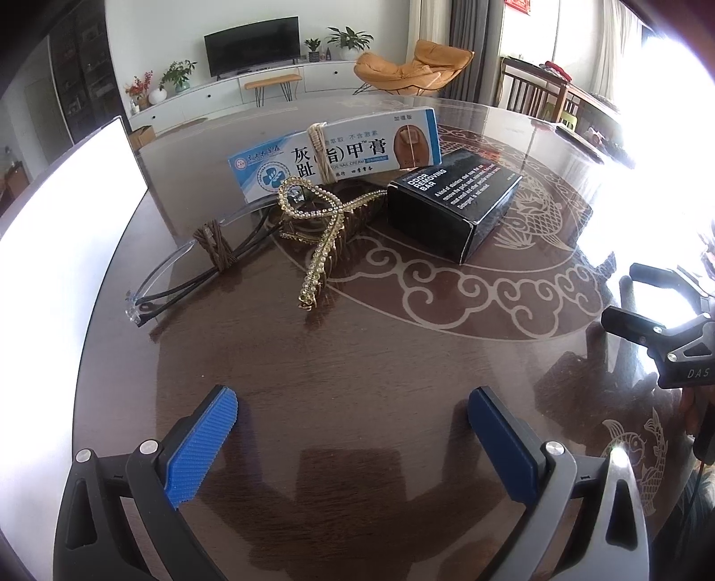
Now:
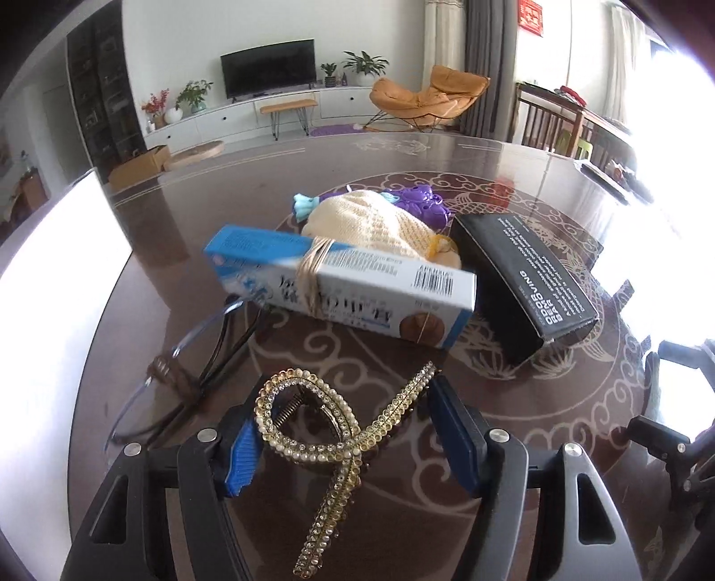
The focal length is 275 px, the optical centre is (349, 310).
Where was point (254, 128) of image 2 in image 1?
[238, 104]
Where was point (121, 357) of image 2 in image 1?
[141, 261]
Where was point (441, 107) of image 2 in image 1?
[424, 78]
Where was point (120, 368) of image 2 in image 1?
[140, 269]
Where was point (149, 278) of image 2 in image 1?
[165, 205]
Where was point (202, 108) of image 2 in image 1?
[186, 88]
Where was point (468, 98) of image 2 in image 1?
[452, 71]
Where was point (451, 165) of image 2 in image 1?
hidden
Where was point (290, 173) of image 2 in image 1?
[286, 124]
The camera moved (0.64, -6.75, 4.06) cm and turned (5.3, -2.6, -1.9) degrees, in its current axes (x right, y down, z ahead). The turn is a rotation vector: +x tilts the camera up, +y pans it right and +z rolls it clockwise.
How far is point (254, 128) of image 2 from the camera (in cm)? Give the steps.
In image 1: (238, 104)
Lens distortion: too large to triangulate
Depth by eye ≈ 202.8 cm
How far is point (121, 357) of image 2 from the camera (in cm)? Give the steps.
In image 1: (141, 261)
Lens distortion: too large to triangulate
Depth by eye ≈ 15.8 cm
